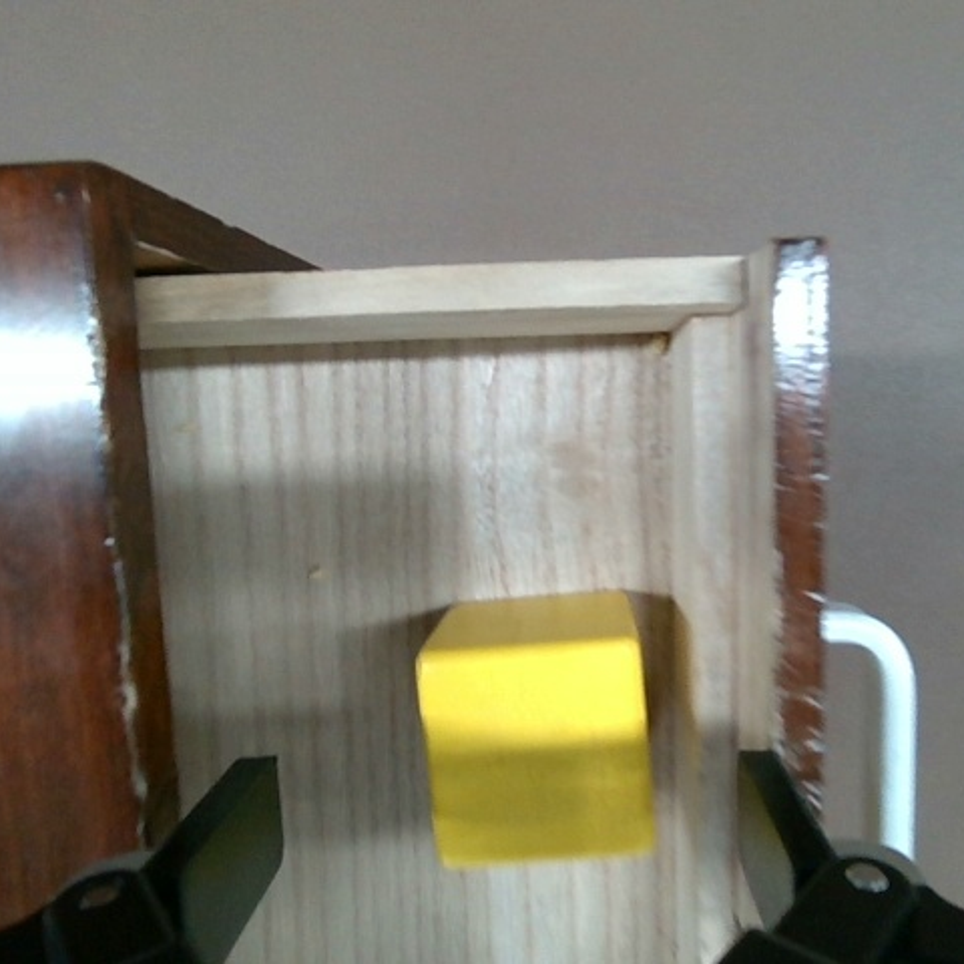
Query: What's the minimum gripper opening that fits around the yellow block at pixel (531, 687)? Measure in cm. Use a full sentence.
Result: The yellow block at pixel (531, 687) has a width of 4.4 centimetres.
